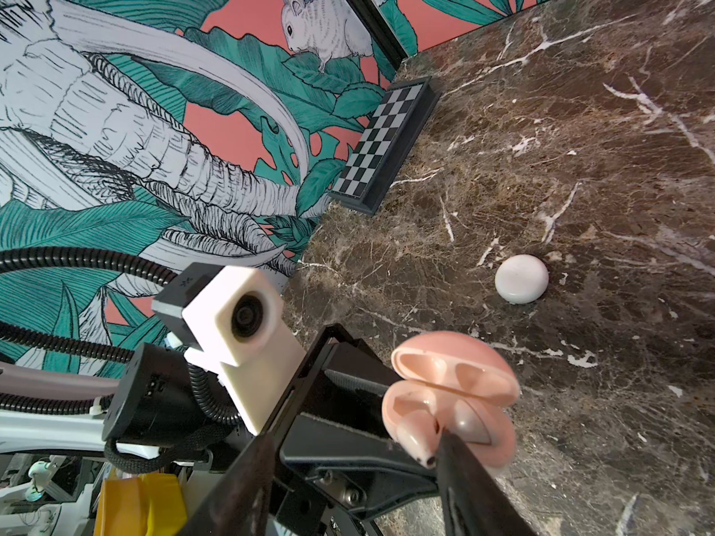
How far is the spot at 532,392 from the spot at 459,52 in centimeters? 57.7 cm
From this vantage point, how far off is the spot at 539,286 in centimeters? 30.0 cm
Could you tell me how far apart the spot at 400,265 and the spot at 81,404 really are in centimeters? 38.4 cm
I need to know which of the spot at 532,392 and the spot at 459,52 is farther from the camera. The spot at 459,52
Which is nearer to the camera, would you say: the spot at 466,173 or the spot at 81,404? The spot at 81,404
